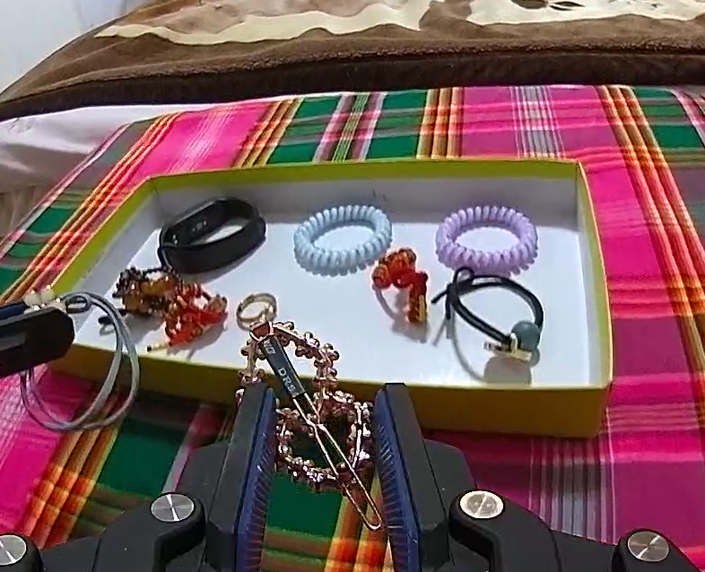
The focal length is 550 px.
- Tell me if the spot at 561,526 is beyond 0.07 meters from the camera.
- yes
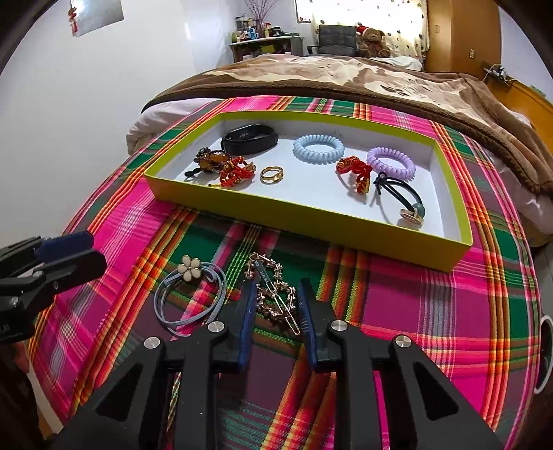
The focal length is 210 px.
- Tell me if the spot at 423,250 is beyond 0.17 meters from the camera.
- no
